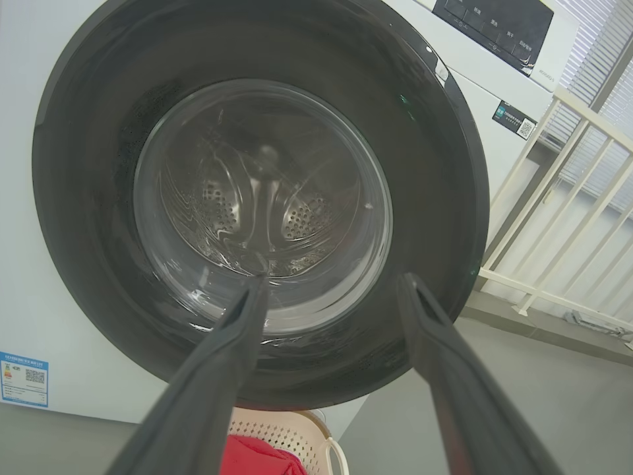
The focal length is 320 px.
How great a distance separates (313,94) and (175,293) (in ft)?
1.043

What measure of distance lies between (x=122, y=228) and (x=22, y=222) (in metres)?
0.127

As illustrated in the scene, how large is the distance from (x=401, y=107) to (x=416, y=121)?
0.020m

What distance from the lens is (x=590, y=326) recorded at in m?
1.844

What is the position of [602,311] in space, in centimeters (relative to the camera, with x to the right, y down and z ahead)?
(176.5, 45.1, 180.7)

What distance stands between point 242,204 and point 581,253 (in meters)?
1.971

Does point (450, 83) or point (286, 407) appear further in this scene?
point (286, 407)

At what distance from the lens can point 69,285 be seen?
0.406m

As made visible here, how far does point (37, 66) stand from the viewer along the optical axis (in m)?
0.346

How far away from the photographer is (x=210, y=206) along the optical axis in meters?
0.462

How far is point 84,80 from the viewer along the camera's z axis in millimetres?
330

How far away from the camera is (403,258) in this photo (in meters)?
0.379

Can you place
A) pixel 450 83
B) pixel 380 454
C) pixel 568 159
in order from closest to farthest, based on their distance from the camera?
pixel 450 83 → pixel 380 454 → pixel 568 159

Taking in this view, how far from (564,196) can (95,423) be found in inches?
78.87

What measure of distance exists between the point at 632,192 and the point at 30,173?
226.2cm

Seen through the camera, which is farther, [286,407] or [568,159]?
[568,159]

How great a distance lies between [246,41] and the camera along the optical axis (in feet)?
1.055

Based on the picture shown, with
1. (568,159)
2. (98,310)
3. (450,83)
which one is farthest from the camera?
(568,159)

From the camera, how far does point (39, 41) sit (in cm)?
33.8

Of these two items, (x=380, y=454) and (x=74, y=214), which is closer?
(x=74, y=214)

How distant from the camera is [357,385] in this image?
1.379ft

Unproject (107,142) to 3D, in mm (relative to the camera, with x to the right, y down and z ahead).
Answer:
(-231, -105, 370)

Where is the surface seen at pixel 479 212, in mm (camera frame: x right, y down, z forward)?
(171, -26, 325)
